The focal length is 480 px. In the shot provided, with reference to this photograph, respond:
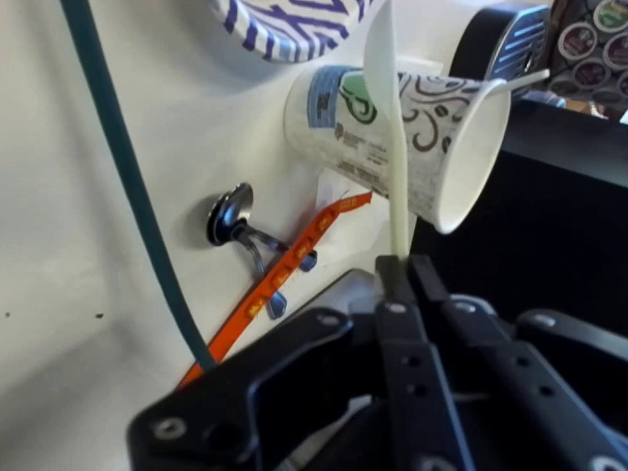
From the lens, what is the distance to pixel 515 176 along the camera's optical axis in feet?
1.565

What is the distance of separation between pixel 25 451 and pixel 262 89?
21.9cm

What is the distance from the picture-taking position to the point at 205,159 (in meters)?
0.253

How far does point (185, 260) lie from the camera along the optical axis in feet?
0.890

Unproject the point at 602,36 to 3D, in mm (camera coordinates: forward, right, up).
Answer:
(668, 399, 275)

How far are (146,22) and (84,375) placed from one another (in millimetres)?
171

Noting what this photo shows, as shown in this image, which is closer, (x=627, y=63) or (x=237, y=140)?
(x=237, y=140)

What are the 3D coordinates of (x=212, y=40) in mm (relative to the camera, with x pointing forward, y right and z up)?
(228, -48, 92)

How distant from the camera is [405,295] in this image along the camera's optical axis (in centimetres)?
13.7

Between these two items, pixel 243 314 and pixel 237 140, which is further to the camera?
pixel 243 314

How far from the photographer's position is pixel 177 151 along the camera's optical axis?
23.7 centimetres

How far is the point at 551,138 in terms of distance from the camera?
1.730 feet

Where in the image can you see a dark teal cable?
[133, 176]

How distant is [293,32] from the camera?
231mm

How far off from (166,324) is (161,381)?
1.66 inches

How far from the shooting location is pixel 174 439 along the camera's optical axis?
82 millimetres

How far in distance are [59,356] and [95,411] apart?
50mm

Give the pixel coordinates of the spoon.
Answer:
(394, 131)

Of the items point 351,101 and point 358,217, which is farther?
point 358,217
